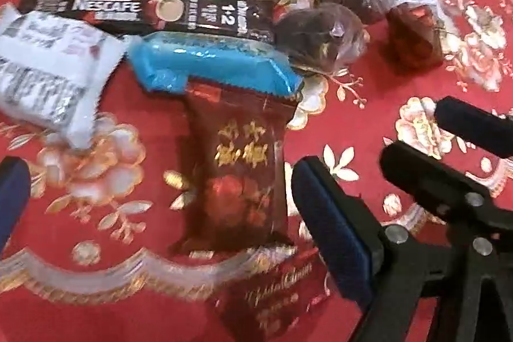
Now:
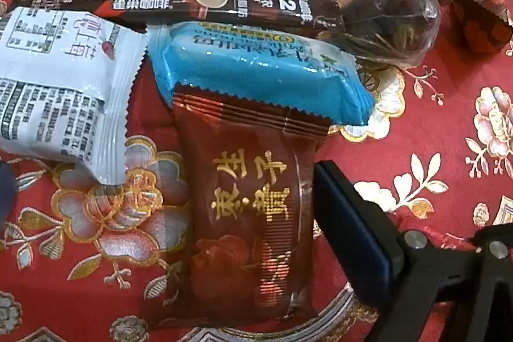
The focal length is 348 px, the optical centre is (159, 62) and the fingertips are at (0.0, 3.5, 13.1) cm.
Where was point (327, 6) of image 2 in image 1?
[264, 21]
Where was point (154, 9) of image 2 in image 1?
[126, 21]
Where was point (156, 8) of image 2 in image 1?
[127, 19]
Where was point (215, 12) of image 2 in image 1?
[171, 24]
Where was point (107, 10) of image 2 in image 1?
[91, 19]
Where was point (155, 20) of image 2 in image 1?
[131, 30]
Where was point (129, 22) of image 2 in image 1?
[113, 31]
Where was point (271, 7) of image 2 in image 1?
[214, 21]
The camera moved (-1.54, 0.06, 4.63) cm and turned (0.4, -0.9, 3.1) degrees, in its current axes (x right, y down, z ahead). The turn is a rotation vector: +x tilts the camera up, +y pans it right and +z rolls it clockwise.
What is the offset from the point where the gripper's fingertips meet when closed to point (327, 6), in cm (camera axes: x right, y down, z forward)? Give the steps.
In image 1: (264, 21)
Lens distortion: too large to triangulate
Estimated depth ≈ 13.7 cm
Right of the camera ≈ 7.3 cm
Down from the camera ≈ -2.4 cm
Offset = (right, down, depth) - fingertips = (7.3, -2.4, 13.7) - (0.0, 3.5, 13.1) = (7.3, -5.9, 0.6) cm
Would the fingertips close on that exact spot? no
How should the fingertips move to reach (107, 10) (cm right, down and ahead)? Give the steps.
In image 1: (91, 19)
Lens distortion: too large to triangulate
Estimated depth ≈ 14.3 cm
Right of the camera = (x - centre x) × depth / focal length = (107 - 159) × 14.3 / 348 = -2.1 cm
Down from the camera = (y - centre y) × depth / focal length = (10 - 62) × 14.3 / 348 = -2.1 cm
Offset = (right, down, depth) - fingertips = (-2.1, -2.1, 14.3) - (0.0, 3.5, 13.1) = (-2.1, -5.6, 1.2) cm
Would the fingertips close on that exact spot? no
